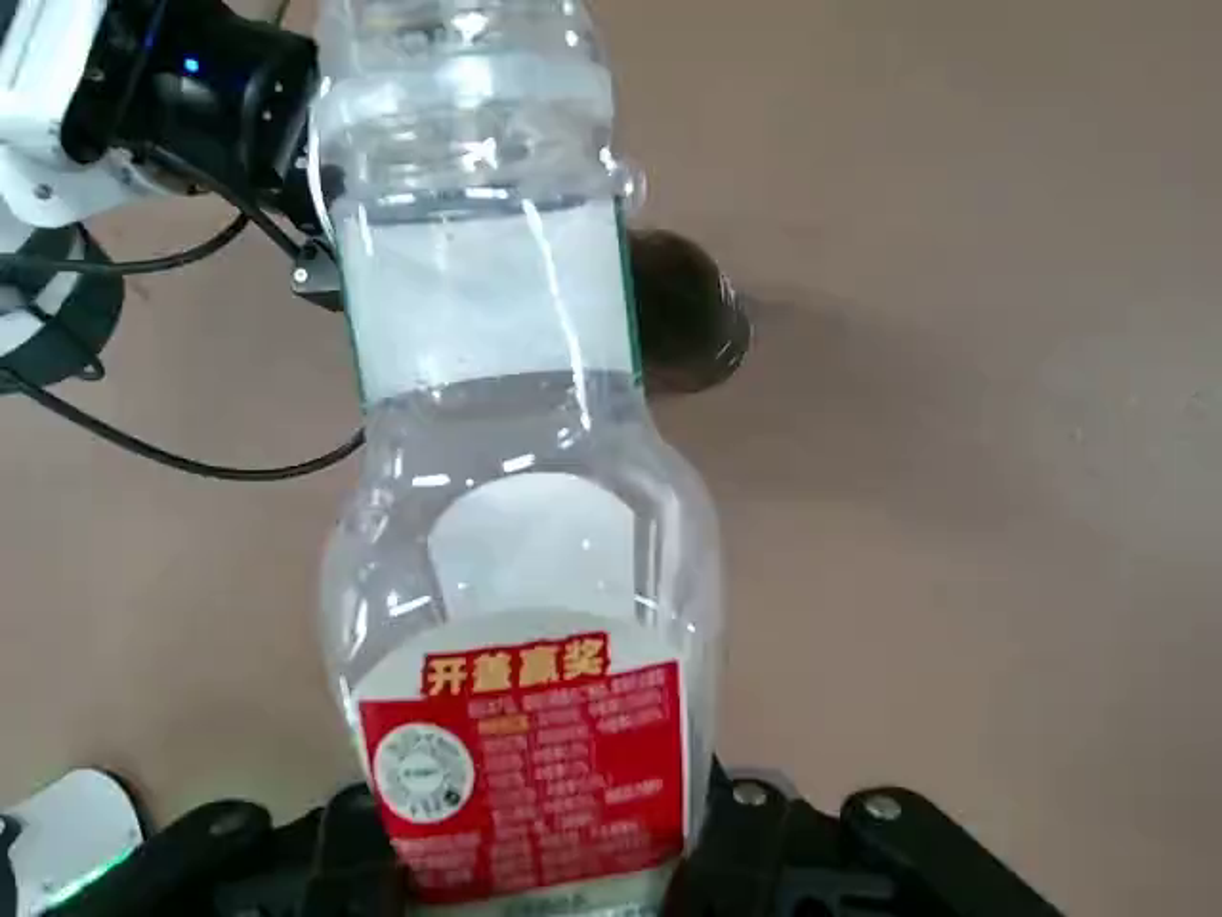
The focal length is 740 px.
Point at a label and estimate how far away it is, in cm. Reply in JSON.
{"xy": [527, 774], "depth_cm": 9.0}
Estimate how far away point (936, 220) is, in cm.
53.8
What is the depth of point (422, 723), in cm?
8.8
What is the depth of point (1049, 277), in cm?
51.4
